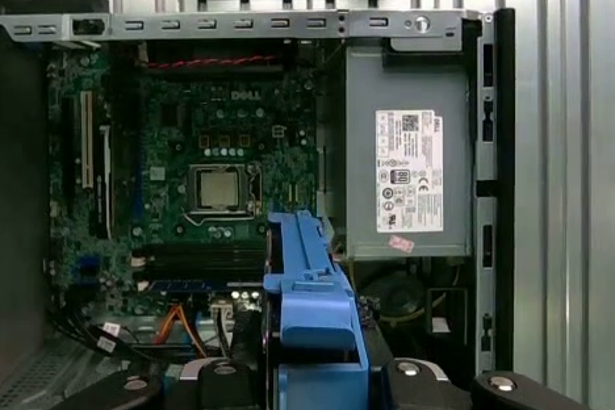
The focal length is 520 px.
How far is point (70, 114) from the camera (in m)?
0.466
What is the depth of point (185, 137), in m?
0.470
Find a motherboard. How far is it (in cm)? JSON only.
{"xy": [176, 154], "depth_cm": 47.0}
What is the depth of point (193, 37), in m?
0.313
